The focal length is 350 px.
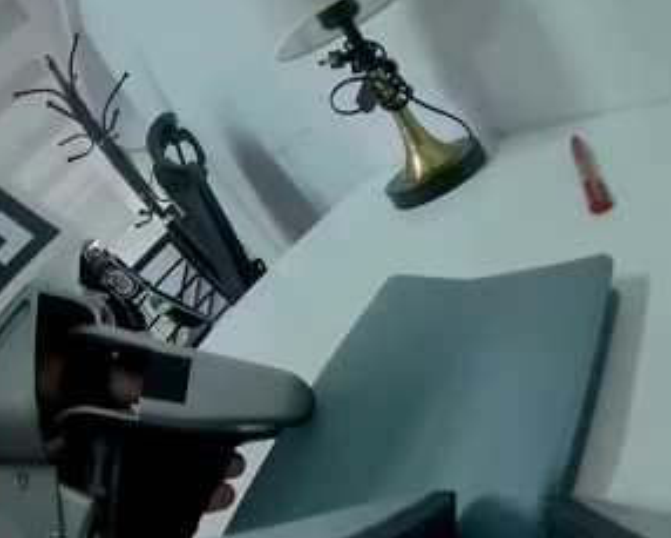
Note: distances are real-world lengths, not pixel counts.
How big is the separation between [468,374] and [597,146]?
0.844 feet

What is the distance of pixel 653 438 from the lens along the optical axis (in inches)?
2.97

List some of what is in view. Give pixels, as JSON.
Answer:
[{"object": "coat rack", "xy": [109, 142]}]

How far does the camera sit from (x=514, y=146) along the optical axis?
0.36 m

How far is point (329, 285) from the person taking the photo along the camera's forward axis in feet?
1.28

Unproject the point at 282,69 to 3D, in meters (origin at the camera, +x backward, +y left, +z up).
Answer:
(-0.734, 0.129, 0.398)

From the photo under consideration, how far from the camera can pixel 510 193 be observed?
0.926ft

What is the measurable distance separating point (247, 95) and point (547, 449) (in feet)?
3.31

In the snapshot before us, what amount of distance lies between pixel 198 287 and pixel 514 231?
4.00 m

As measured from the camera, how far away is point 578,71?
294mm

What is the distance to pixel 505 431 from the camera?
0.364 ft

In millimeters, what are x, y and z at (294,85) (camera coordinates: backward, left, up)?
(-741, 102, 367)

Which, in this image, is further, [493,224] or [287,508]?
[493,224]

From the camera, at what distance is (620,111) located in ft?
0.90

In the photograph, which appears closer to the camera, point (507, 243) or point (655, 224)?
point (655, 224)

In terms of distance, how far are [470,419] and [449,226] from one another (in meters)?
0.21

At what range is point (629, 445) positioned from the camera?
3.17 inches

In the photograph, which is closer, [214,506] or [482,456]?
[482,456]
